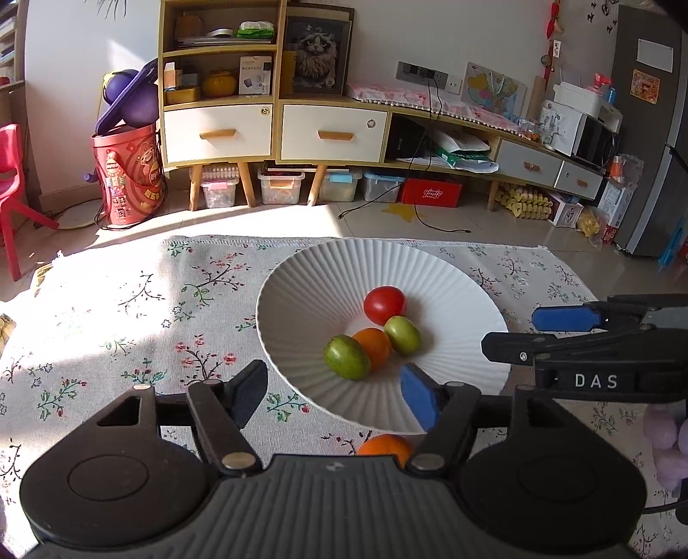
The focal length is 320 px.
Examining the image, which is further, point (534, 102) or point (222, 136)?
point (534, 102)

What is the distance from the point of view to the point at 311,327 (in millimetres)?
260

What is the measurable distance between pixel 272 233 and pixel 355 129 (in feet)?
1.519

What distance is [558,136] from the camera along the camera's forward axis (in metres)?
1.231

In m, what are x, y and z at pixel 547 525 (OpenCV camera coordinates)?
(0.037, 0.040, 0.035)

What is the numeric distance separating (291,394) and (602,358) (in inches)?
8.04

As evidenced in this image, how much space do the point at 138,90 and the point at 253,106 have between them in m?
0.414

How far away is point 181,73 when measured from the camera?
0.784 metres

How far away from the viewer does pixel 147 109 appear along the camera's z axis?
80.4cm

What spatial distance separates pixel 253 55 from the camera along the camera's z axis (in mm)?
864

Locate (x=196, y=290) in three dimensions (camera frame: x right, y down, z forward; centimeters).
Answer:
(-13.7, -0.4, 29.8)

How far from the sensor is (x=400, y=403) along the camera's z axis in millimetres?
209

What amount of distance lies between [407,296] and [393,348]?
6.9 centimetres

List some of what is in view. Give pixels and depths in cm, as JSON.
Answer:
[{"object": "floral cloth", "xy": [129, 310], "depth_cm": 26.4}, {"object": "red tomato", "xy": [384, 304], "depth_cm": 27.4}, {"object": "orange fruit", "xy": [374, 346], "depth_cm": 23.6}, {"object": "white ribbed plate", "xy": [464, 275], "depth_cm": 30.4}]

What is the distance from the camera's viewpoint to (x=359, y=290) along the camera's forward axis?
30.7cm

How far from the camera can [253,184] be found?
113.0 cm

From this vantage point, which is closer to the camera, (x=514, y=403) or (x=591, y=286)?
(x=514, y=403)

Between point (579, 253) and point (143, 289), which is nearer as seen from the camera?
point (143, 289)
